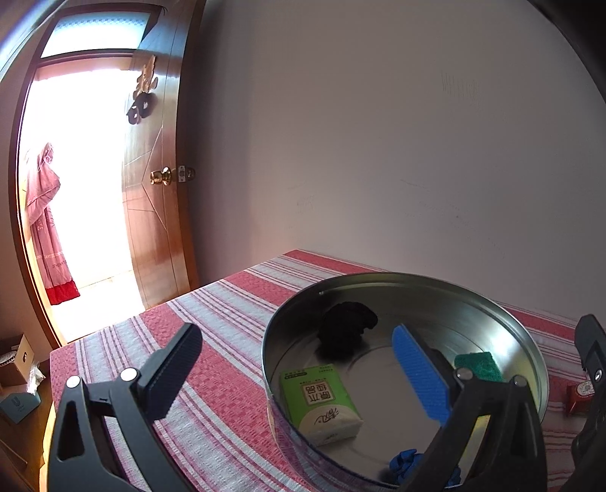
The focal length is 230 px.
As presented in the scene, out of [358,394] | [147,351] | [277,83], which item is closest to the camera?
[358,394]

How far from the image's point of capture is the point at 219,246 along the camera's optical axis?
768 millimetres

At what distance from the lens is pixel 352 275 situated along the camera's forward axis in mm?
260

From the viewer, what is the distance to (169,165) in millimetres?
603

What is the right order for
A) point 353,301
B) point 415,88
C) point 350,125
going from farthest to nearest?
1. point 350,125
2. point 415,88
3. point 353,301

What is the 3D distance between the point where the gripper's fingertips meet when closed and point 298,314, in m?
0.09

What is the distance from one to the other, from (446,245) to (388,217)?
0.414ft

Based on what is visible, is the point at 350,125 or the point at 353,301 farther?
the point at 350,125

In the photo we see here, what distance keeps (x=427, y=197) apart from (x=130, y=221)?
126.7cm

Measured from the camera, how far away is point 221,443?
12.2cm

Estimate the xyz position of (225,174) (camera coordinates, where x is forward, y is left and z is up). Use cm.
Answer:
(65.6, 21.8, 25.8)

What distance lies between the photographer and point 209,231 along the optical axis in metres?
0.78

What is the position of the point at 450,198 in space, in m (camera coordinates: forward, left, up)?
(0.335, -0.270, 0.106)

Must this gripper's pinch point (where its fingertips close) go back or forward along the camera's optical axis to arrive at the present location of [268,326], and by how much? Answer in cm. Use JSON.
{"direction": "forward", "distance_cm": 3.3}

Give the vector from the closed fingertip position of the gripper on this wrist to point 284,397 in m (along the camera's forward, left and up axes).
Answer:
(0.011, 0.009, -0.064)

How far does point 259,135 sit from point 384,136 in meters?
0.33

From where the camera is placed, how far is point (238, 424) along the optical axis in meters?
0.14

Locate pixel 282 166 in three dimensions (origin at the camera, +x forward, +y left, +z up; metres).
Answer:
(0.530, 0.035, 0.223)

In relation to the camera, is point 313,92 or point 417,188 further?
point 313,92

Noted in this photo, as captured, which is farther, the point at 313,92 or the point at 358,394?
the point at 313,92

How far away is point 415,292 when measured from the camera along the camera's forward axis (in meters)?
0.26

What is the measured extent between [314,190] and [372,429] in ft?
1.51

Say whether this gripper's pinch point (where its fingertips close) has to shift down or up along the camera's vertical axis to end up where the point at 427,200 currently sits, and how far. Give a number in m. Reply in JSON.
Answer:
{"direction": "up", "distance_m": 0.139}

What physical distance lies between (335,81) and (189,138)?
1.986 ft

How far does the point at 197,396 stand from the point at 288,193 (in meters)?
0.47

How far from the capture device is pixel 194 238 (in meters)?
0.86

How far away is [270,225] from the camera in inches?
23.84
